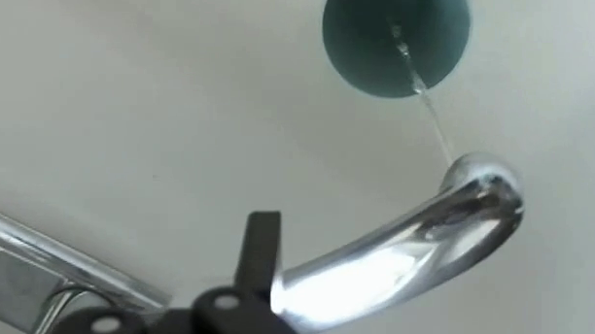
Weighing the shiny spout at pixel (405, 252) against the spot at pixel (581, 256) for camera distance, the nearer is the shiny spout at pixel (405, 252).
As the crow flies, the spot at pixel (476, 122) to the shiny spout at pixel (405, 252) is 36.6 centimeters.
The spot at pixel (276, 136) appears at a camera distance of 59.7 centimeters.
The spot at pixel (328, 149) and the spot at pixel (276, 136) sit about 4.5 centimeters from each other.
